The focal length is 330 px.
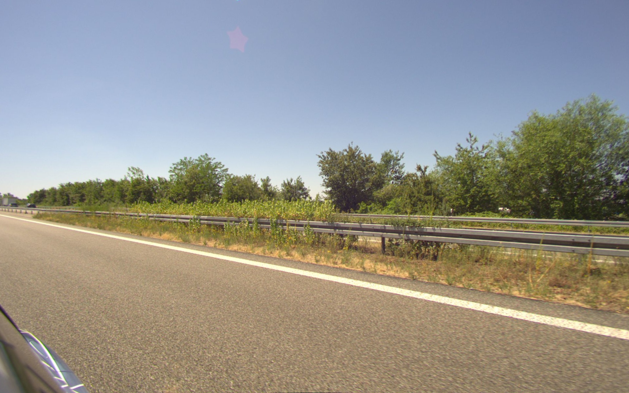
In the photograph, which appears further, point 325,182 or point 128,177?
point 128,177

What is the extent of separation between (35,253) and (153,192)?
66.2 meters

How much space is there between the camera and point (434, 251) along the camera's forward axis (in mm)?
7790

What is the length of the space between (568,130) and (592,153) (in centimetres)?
240

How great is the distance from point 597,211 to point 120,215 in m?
31.6

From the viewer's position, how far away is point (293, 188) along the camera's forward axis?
44.2 metres

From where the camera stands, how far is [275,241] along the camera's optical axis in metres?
10.9

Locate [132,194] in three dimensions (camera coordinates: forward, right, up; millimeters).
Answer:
(71726, -38835, 121)

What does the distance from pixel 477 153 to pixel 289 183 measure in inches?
928

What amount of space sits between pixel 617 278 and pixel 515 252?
56.2 inches

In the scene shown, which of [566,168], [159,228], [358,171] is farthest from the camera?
[358,171]

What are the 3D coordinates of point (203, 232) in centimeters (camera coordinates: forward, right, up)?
(1268, -411, -141)

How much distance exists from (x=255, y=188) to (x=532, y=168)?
122 feet

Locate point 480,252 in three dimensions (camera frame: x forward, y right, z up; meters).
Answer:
(7.12, 3.72, -1.21)

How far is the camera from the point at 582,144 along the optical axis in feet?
68.4

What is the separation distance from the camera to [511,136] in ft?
82.2

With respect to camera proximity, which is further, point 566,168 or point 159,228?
point 566,168

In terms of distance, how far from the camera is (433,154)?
1211 inches

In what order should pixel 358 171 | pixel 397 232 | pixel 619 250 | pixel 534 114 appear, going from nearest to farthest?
pixel 619 250
pixel 397 232
pixel 534 114
pixel 358 171

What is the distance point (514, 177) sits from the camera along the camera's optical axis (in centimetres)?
2631

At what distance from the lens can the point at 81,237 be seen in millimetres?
13668

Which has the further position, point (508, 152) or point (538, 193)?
point (508, 152)

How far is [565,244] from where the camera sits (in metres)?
5.89
